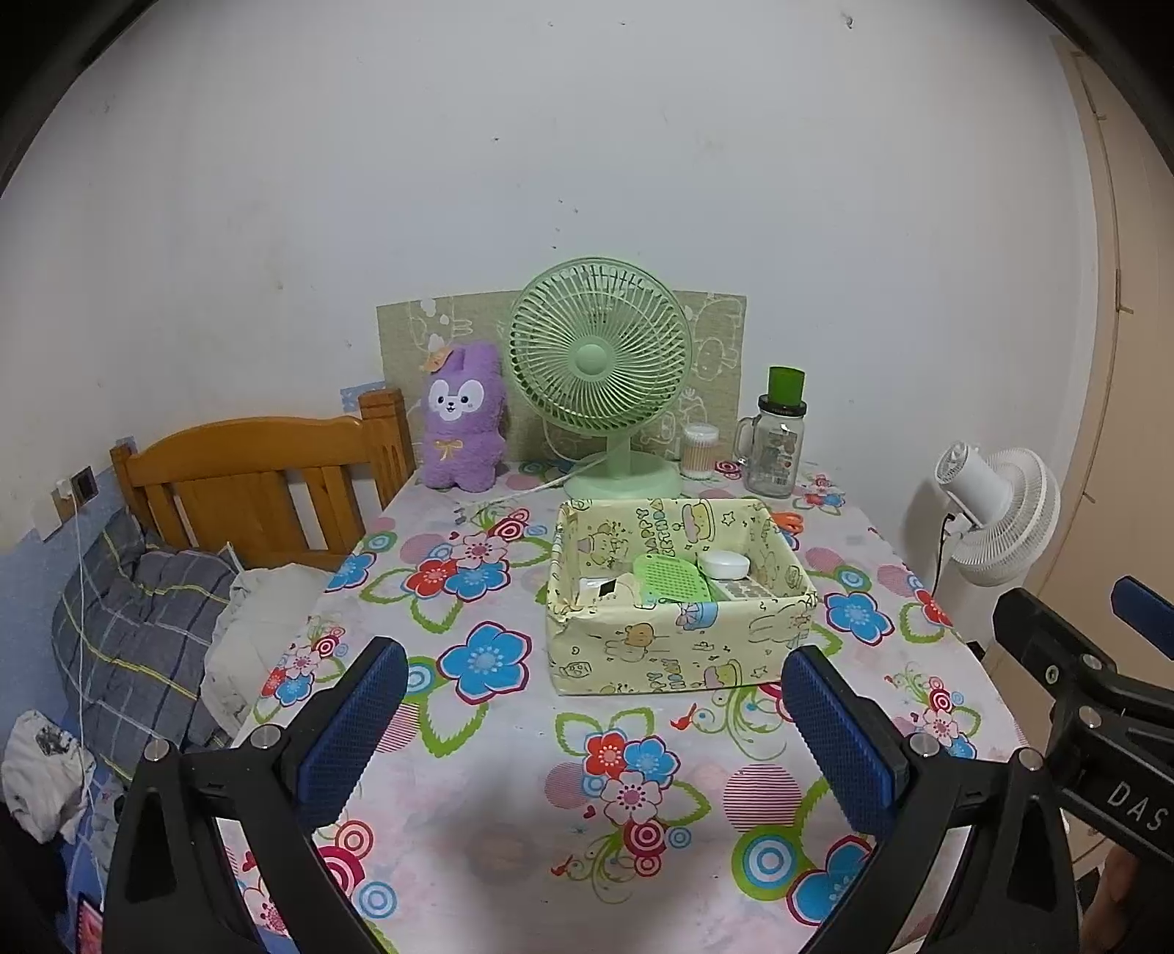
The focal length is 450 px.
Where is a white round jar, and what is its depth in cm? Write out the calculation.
Pixel: (723, 566)
Edges: (698, 565), (750, 565)
Size in pixels = 750 - 698 = 52 px
True size ≈ 4.9 cm
Distance from the camera = focal length × true size / size in pixels = 450 × 4.9 / 52 = 42.4 cm
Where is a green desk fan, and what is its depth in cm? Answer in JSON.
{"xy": [602, 368], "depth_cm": 47.6}
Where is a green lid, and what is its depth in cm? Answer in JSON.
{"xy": [786, 387], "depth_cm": 56.5}
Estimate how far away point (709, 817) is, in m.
0.247
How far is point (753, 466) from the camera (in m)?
0.633
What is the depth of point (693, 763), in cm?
28.7
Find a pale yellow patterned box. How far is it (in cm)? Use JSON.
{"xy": [661, 661], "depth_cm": 31.9}
